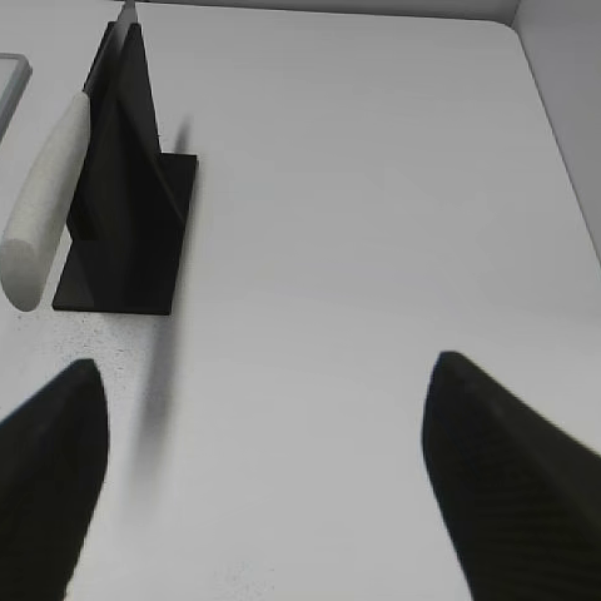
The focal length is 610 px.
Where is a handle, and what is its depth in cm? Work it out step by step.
Location: (43, 213)
Edges: (21, 191), (68, 206)
Apparent size = sqrt((68 - 21)^2 + (206 - 191)^2) = 49 px
Real size ≈ 2.1 cm
Depth = focal length * real size / apparent size = 610 * 2.1 / 49 = 26.1 cm
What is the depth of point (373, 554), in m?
0.327
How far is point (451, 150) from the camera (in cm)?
51.9
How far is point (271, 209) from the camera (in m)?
0.474
